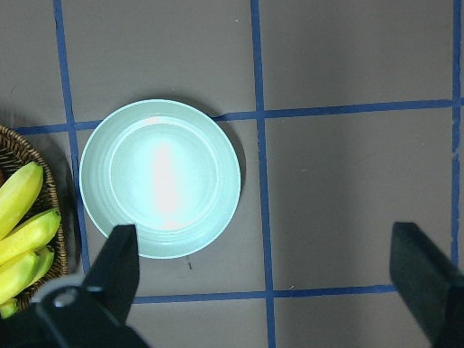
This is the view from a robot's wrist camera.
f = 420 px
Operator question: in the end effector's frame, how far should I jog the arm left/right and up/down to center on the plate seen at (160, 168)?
It's 11.1 centimeters to the left and 8.5 centimeters down.

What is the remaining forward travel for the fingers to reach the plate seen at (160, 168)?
35.7 centimeters from the fingertips.

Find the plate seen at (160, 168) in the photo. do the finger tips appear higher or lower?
The finger tips are lower in the photo.

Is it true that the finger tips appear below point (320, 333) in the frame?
No.

